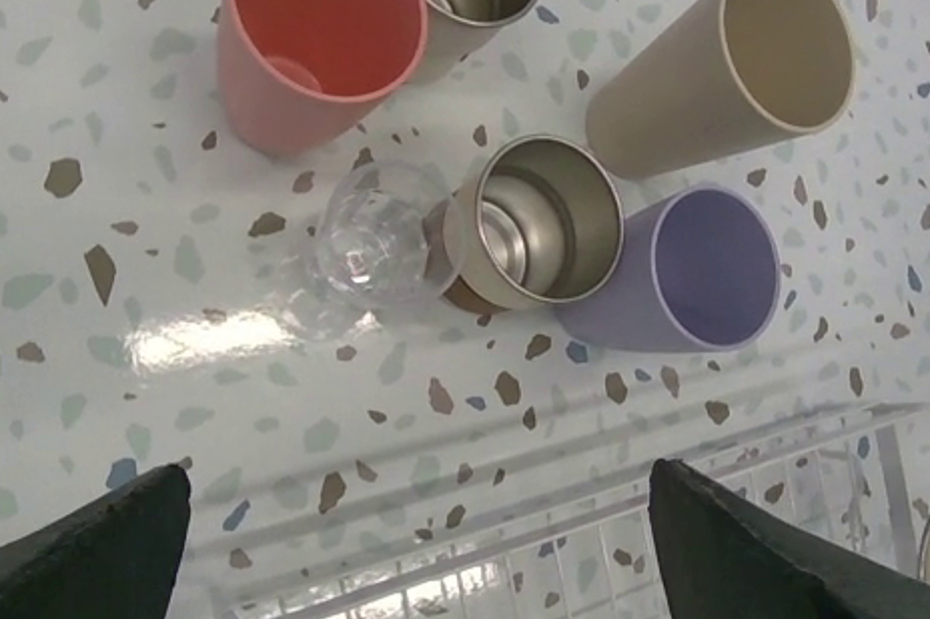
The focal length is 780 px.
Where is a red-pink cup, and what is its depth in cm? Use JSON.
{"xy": [323, 27], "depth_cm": 35.8}
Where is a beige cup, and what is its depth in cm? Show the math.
Pixel: (756, 67)
Endpoints: (671, 27), (775, 141)
Size in pixels = √((775 − 671)² + (141 − 27)²) = 154 px
Real size ≈ 7.6 cm
Distance = focal length × real size ÷ size in pixels = 780 × 7.6 ÷ 154 = 38.5 cm
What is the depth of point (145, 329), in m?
0.35
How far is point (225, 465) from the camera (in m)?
0.36
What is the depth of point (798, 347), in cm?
52.2
